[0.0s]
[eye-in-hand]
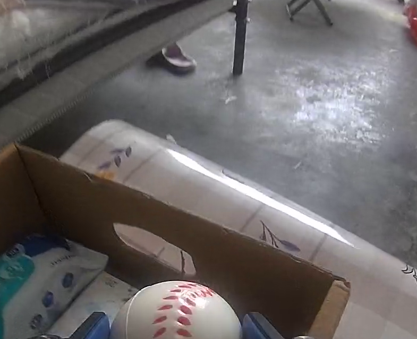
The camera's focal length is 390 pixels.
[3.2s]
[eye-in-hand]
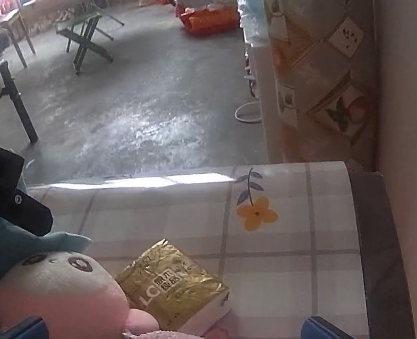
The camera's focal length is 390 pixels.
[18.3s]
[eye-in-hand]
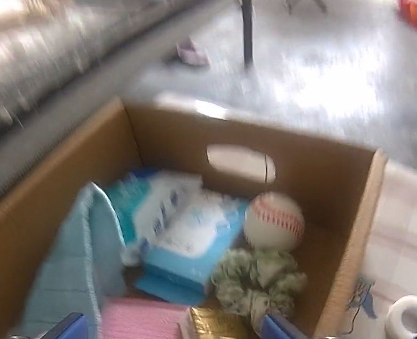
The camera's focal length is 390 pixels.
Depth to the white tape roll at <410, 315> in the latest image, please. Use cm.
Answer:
31
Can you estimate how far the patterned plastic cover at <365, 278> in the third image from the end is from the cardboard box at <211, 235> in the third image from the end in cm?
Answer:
17
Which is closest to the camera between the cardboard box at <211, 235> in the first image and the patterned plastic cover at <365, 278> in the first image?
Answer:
cardboard box
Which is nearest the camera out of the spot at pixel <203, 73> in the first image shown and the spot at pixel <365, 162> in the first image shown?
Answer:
spot at pixel <365, 162> in the first image shown
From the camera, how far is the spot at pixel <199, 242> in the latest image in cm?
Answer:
38
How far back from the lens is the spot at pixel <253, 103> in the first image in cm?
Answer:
131
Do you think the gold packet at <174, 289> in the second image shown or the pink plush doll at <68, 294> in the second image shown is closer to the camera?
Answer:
pink plush doll
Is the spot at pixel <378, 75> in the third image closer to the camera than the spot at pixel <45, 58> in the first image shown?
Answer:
no
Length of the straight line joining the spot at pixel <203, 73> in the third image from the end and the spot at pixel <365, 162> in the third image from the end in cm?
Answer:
67
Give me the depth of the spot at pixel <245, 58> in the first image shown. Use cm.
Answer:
155
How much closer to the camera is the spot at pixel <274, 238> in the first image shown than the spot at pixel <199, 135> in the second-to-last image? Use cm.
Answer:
94
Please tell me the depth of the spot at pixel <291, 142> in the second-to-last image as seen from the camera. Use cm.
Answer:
83
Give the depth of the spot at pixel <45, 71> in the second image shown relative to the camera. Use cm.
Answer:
234
